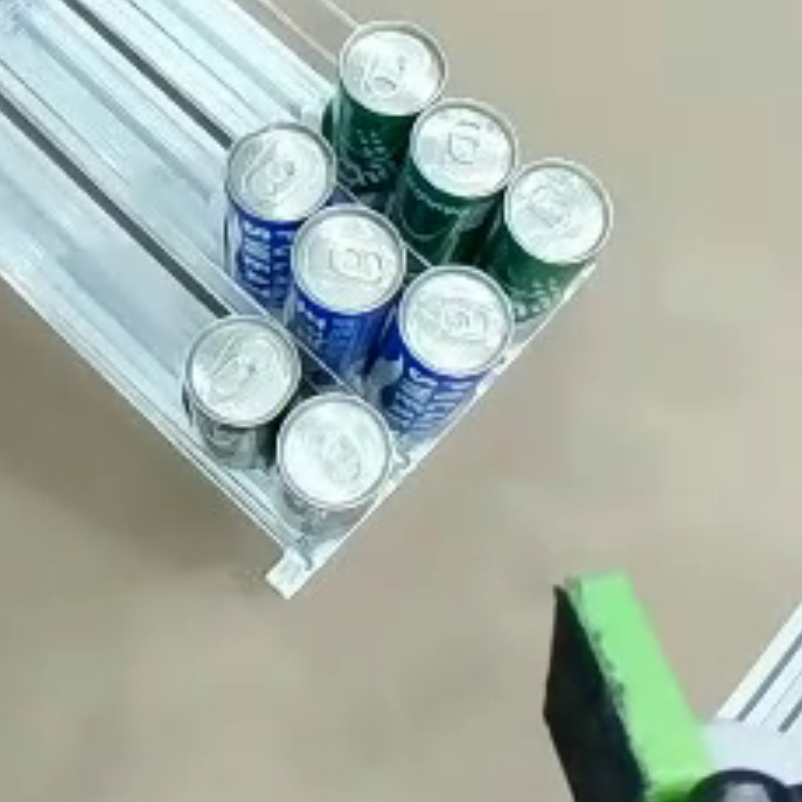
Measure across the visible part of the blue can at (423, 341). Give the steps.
Actual size ≈ 4.6 cm
Opposite edges: (393, 317), (476, 383)
Apparent size = √((476 − 393)² + (383 − 317)²) = 106 px
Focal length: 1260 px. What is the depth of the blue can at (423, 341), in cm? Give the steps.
Depth = focal length × actual size ÷ apparent size = 1260 × 4.6 ÷ 106 = 54.7 cm
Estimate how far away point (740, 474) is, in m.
0.661
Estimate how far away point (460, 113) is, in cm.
58.4
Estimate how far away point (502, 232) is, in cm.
57.2
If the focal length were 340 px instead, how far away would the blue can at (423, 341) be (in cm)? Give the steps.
Depth = focal length × actual size ÷ apparent size = 340 × 4.6 ÷ 106 = 14.8 cm
